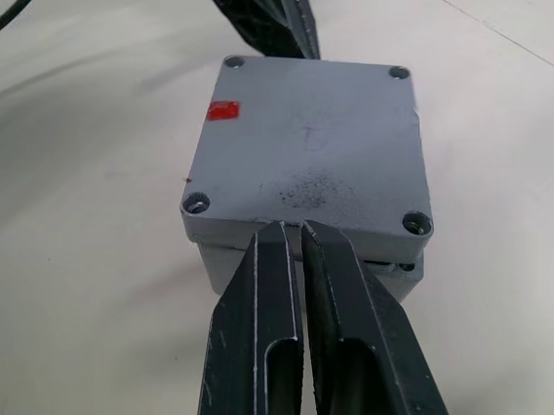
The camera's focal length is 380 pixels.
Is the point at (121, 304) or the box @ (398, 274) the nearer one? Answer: The point at (121, 304) and the box @ (398, 274) differ in depth, and the closer of them is the box @ (398, 274).
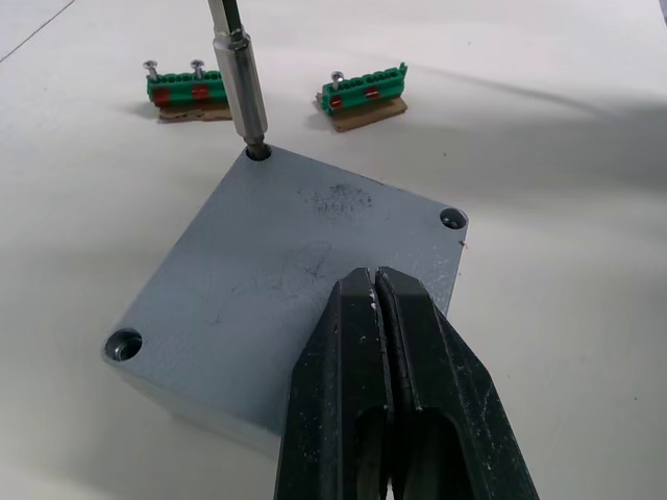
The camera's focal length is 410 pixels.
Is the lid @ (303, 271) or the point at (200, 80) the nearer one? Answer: The lid @ (303, 271) and the point at (200, 80) differ in depth, and the closer of them is the lid @ (303, 271).
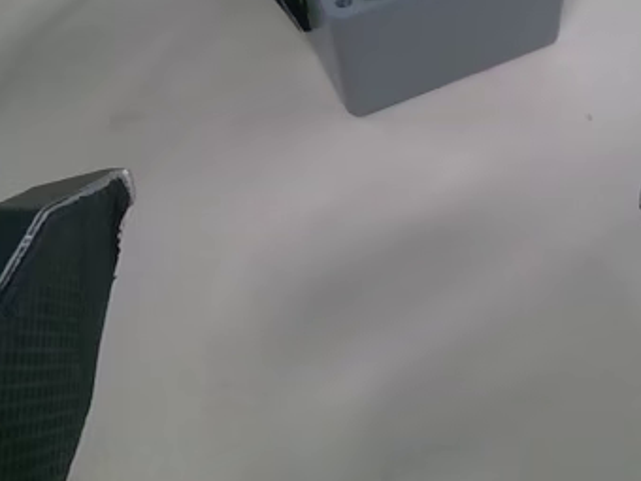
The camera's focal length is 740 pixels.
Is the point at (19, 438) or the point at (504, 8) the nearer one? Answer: The point at (19, 438) and the point at (504, 8) differ in depth, and the closer of them is the point at (19, 438).
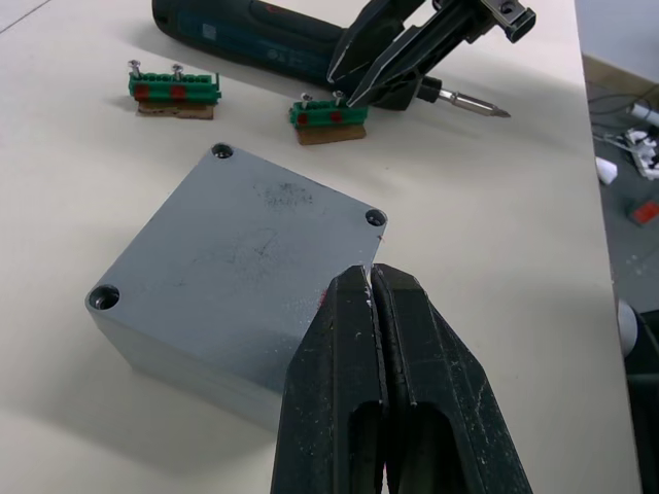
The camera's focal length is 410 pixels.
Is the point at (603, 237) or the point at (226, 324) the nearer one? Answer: The point at (603, 237) and the point at (226, 324) differ in depth, and the closer of them is the point at (226, 324).
